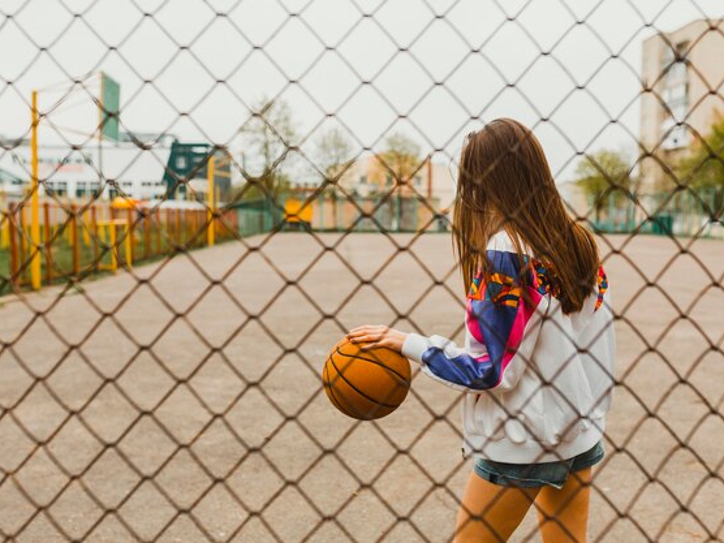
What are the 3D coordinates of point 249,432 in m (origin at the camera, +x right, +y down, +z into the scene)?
(-0.54, 0.78, 3.92)

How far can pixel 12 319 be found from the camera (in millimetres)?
7462

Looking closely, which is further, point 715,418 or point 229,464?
point 715,418

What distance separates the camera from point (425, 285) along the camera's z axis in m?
11.0

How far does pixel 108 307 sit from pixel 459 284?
16.5ft

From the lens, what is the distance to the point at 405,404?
4.48 m

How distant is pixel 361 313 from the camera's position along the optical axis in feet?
26.2

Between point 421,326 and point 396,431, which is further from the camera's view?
point 421,326

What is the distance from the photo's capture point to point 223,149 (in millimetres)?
1723

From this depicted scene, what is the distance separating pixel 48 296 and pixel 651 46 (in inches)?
2103

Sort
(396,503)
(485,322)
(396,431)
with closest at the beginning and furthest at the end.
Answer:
1. (485,322)
2. (396,503)
3. (396,431)

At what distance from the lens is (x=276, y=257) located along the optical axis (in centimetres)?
1767

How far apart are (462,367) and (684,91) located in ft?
189

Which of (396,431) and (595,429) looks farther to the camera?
(396,431)

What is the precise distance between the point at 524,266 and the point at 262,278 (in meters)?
10.6

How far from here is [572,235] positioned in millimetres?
1947

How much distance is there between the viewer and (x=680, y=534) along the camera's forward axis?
2859 mm

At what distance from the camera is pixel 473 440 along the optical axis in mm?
1917

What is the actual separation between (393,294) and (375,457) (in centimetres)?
637

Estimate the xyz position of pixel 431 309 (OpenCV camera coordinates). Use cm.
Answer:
(73, 39, 849)

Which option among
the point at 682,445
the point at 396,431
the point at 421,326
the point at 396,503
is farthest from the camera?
the point at 421,326

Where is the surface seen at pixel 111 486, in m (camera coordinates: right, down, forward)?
(-0.99, 0.85, 3.20)

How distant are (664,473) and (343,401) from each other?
6.93ft
